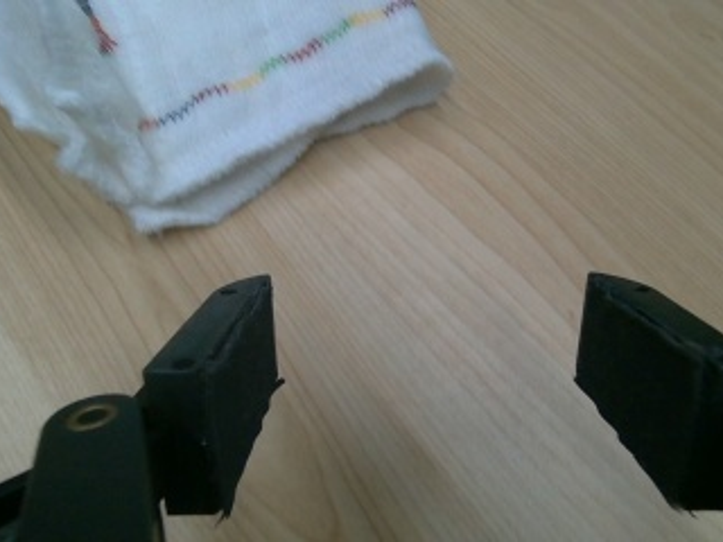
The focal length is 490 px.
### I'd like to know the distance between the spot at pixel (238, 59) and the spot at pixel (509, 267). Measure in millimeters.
It's about 120mm.

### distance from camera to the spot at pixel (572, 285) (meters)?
About 0.172m.

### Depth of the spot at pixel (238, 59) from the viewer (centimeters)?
Looks like 17.5cm.

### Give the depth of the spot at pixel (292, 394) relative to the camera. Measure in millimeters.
Depth: 142mm.

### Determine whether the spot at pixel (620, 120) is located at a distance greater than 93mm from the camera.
yes

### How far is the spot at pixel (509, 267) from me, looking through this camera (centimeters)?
It's 17.1cm away.

